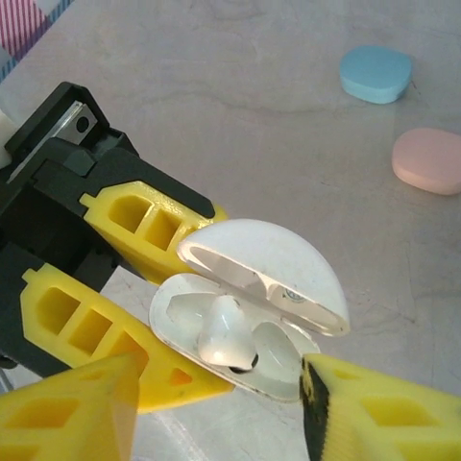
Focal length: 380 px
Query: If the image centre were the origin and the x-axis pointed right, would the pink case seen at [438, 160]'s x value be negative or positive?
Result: positive
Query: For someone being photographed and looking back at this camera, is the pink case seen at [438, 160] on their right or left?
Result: left
